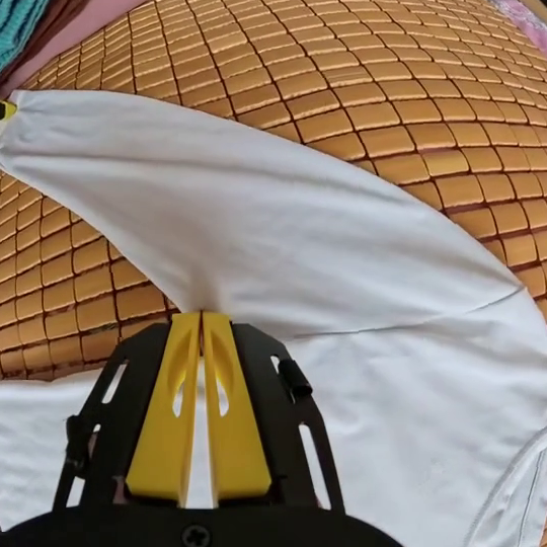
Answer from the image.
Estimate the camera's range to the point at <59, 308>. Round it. Around 16 centimeters.
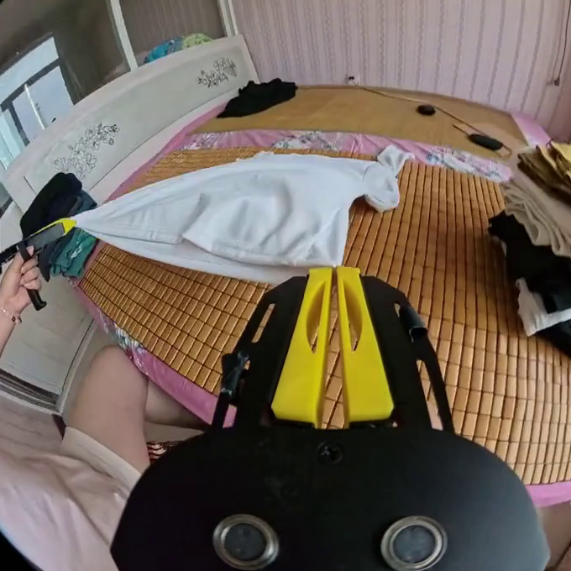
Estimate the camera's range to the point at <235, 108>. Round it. Around 126 centimeters.
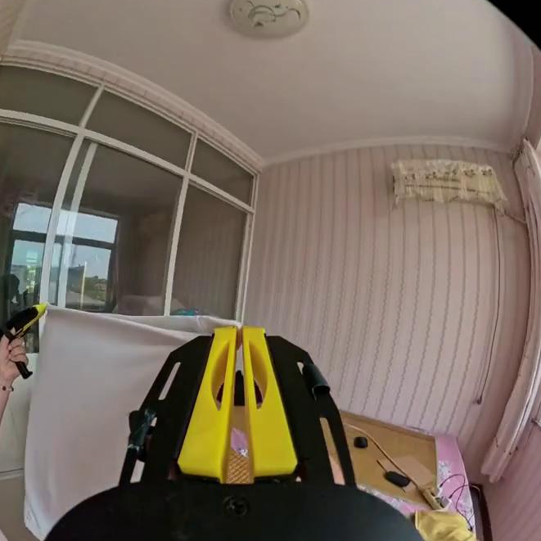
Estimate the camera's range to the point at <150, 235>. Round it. Around 179 centimeters.
